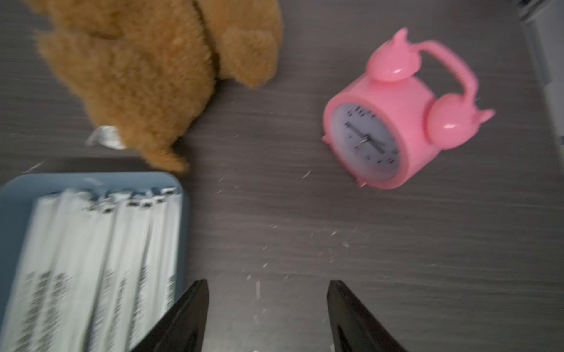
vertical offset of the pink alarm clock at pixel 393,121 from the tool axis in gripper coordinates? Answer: 5.6cm up
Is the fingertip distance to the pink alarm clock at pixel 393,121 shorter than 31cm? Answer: yes
